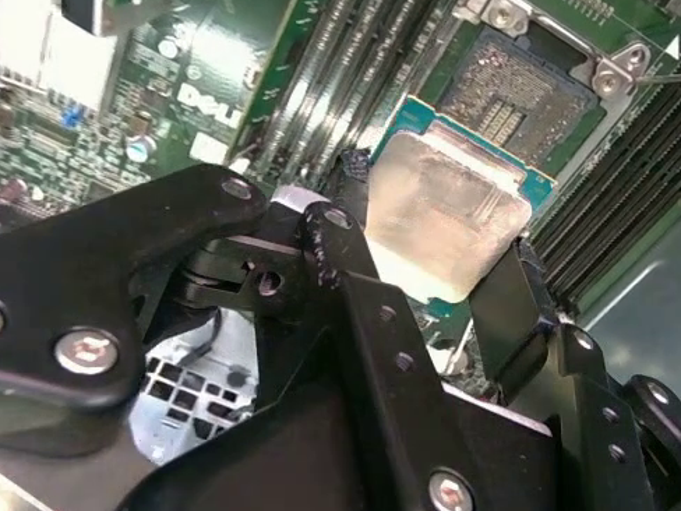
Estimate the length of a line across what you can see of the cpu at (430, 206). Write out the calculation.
Actual size ≈ 4.2 cm
Edge pixels: (370, 169), (503, 252)
Apparent size = sqrt((503 - 370)^2 + (252 - 169)^2) = 157 px
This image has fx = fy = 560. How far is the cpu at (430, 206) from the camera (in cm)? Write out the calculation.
Distance from the camera = focal length * actual size / apparent size = 560 * 4.2 / 157 = 15.0 cm
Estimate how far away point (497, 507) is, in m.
0.072
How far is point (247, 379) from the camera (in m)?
0.321
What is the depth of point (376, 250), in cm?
14.5
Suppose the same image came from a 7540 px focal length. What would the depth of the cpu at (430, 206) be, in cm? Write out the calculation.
Distance from the camera = focal length * actual size / apparent size = 7540 * 4.2 / 157 = 201.7 cm
